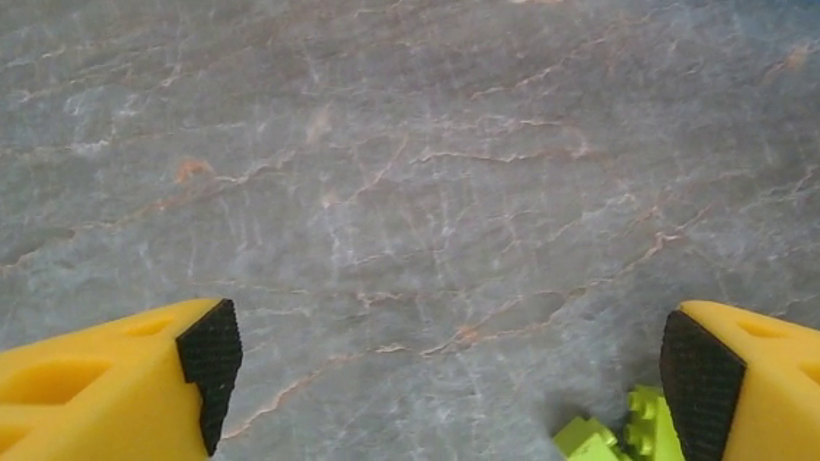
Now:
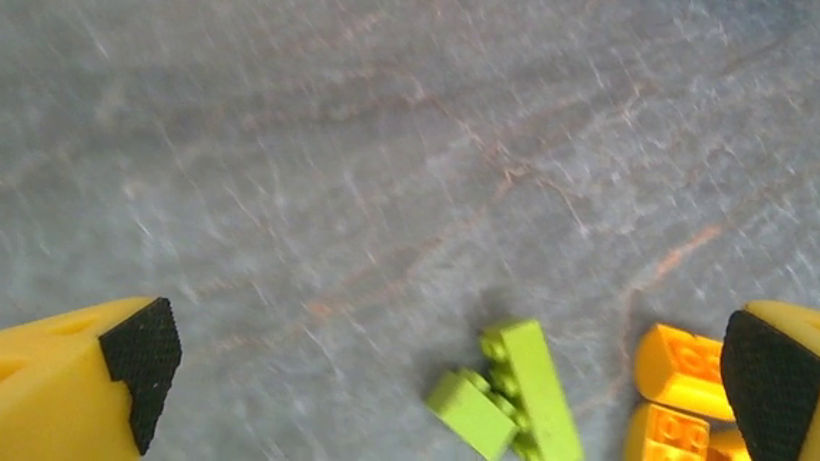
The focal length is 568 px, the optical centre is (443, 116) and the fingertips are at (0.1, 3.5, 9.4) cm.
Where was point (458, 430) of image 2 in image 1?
out of view
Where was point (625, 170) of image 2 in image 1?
[783, 252]
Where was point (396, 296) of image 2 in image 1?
[537, 335]
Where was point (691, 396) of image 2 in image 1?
out of view
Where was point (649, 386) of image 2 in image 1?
out of view
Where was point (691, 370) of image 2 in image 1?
out of view
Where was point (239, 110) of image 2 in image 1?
[420, 143]
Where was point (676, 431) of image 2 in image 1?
out of view
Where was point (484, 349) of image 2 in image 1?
[632, 403]
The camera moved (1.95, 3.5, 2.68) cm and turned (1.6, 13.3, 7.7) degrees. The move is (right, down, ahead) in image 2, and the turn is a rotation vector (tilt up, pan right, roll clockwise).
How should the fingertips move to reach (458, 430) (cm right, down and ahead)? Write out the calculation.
Same point in image 1: out of view, so can't triangulate
Depth ~ 24.3 cm
Right of the camera ~ 0.6 cm
Down from the camera ~ 13.6 cm
Offset = (right, down, depth) - fingertips = (0.6, 13.6, 24.3) - (0.1, 3.5, 9.4) = (0.5, 10.1, 14.9) cm
Between the fingers? no
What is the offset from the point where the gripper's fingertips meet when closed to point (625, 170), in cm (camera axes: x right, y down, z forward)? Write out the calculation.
Same point in image 1: (783, 252)
Lens distortion: small
With the camera's turn undone = (783, 252) rotated by (-1.6, -13.3, -7.7) degrees = (639, 220)
Shift in y = 220 - 170 = 50 px
Pixels from centre = 220 - 116 = 104 px
Depth = (focal length * move down - pixels from centre * move ahead) / shift = (568 * 3.5 - 104 * 2.68) / 50 = (1988 - 278.72) / 50 = 1709.28 / 50 = 34.2 cm
Right of the camera = (x - centre x) * depth / focal length = (625 - 443) * 34.2 / 568 = 11.0 cm
Down from the camera = (y - centre y) * depth / focal length = (170 - 116) * 34.2 / 568 = 3.3 cm
Offset = (right, down, depth) - fingertips = (11.0, 3.3, 34.2) - (0.1, 3.5, 9.4) = (10.9, -0.2, 24.8) cm
Between the fingers? no
